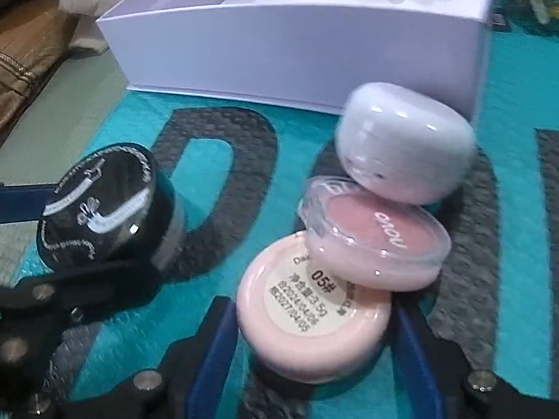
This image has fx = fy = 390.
wondering how long the pink compact at x=370, y=241 is
Reply in plain English.
Answer: Somewhere around 4.8 centimetres.
please estimate depth for the lilac cardboard box
Reply in plain English.
Answer: I'd estimate 18.7 centimetres.
Tell me the distance from the viewpoint to the pink compact at x=370, y=241. Reply in plain English.
Answer: Close to 11.3 centimetres.
Tell me how far it is between the pink compact at x=370, y=241 and the lilac cardboard box at x=181, y=45. Reply in plain English.
Answer: 14.9 centimetres or so.
